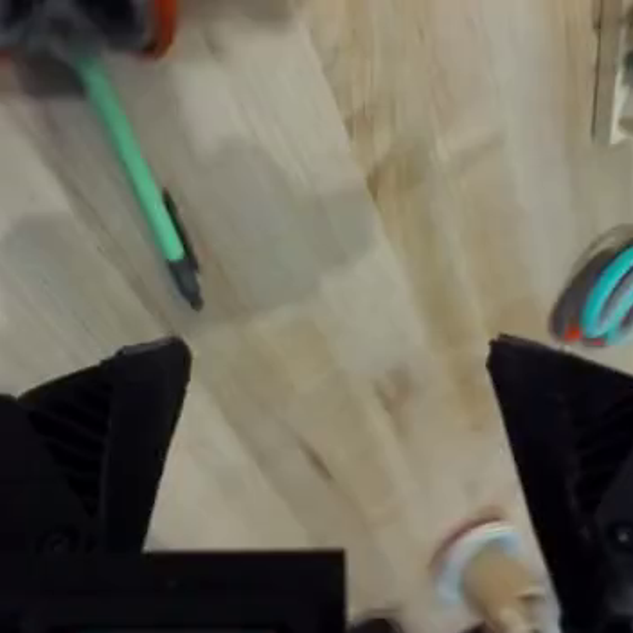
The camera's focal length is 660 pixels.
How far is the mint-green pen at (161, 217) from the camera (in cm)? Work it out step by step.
Physical size ≈ 13.1 cm
Opposite edges: (87, 56), (202, 306)
Size in pixels = √((202 − 87)² + (306 − 56)²) = 275 px
Distance from the camera = focal length × physical size ÷ size in pixels = 660 × 13.1 ÷ 275 = 31.4 cm
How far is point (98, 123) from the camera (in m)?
0.29
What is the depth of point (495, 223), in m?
0.42
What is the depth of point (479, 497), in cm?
56.0
